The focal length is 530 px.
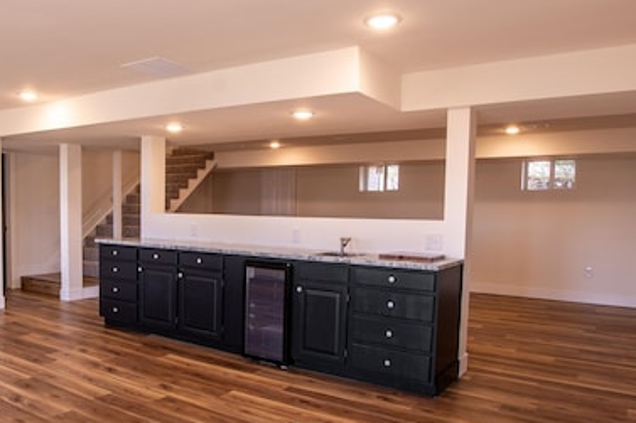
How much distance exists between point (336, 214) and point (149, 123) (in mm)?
4792

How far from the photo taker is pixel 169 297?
189 inches

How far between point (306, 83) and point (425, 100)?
3.41 feet

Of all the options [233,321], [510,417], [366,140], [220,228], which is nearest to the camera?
[510,417]

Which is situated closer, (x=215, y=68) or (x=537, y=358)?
(x=215, y=68)

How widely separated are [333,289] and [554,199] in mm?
4996

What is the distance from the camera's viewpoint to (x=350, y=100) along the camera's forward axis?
3797 millimetres

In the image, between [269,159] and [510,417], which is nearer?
[510,417]

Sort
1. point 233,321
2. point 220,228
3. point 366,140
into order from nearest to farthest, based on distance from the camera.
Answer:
point 233,321, point 220,228, point 366,140

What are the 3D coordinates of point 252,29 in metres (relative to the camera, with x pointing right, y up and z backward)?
(-0.40, 1.06, -3.11)

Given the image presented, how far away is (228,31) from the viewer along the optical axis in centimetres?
312

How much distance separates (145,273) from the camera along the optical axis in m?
4.94

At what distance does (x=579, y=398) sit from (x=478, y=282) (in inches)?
176

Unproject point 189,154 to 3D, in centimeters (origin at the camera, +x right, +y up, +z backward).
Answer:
(-211, 93, -846)

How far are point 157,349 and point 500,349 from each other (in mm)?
3097

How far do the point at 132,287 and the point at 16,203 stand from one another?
12.0 ft

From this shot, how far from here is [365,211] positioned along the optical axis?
8910 mm

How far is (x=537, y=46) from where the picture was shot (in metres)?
3.57

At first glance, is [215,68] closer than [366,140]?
Yes

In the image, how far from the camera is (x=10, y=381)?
137 inches

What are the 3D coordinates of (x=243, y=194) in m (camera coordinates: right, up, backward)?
(-1.44, 0.32, -9.97)

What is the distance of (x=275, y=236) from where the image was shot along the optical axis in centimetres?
495

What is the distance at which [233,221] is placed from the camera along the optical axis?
17.1ft
